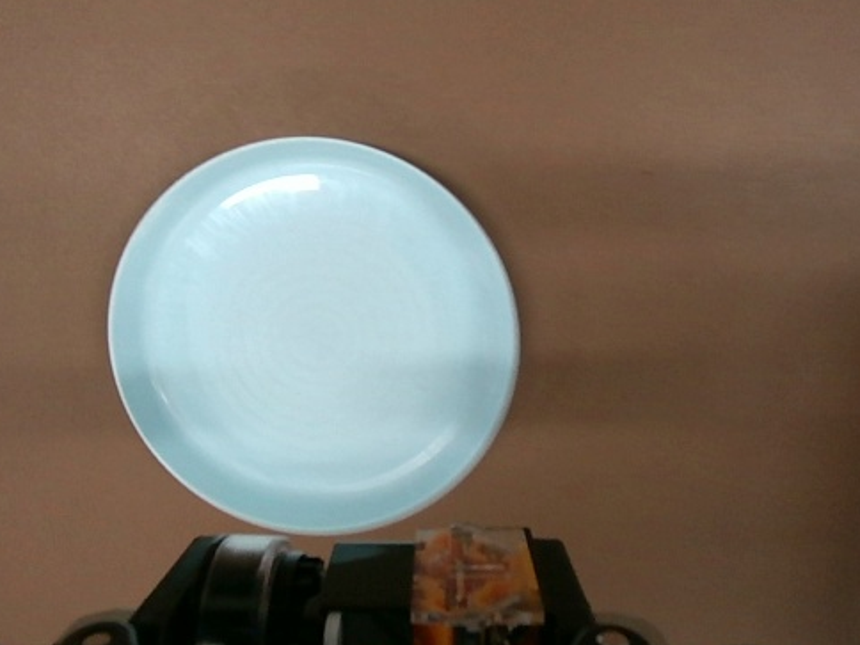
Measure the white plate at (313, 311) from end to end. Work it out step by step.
Physical span ~ 18.5 cm
Opposite edges: (109, 335), (517, 335)
Span in pixels = 517 - 109 = 408 px
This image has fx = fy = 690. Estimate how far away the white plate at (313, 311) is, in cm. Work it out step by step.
Depth = focal length * physical span / span in pixels = 690 * 18.5 / 408 = 31.3 cm
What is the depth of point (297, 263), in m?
0.32
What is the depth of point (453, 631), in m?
0.12
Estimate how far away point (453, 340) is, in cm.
32.4
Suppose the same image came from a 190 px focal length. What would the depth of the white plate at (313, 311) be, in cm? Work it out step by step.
Depth = focal length * physical span / span in pixels = 190 * 18.5 / 408 = 8.6 cm
